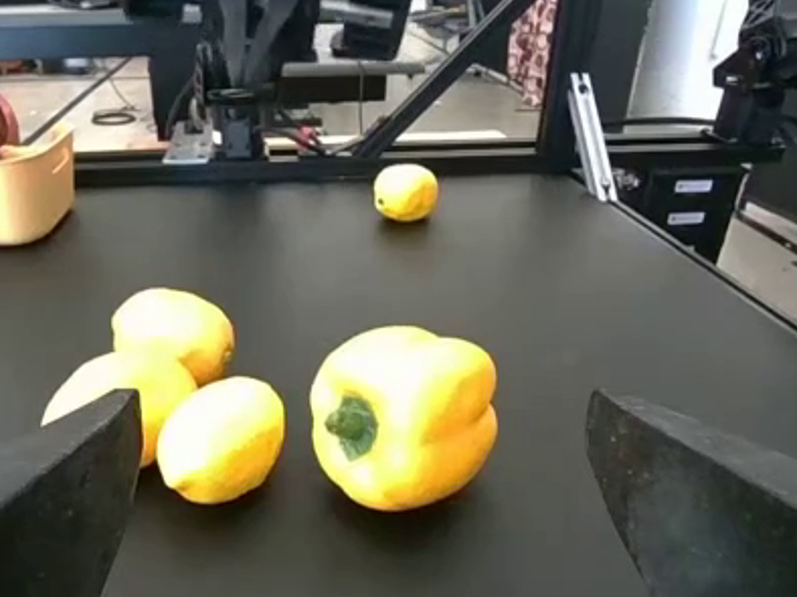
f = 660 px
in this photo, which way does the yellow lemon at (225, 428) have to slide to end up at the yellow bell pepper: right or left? right
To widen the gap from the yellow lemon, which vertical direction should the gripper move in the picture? up
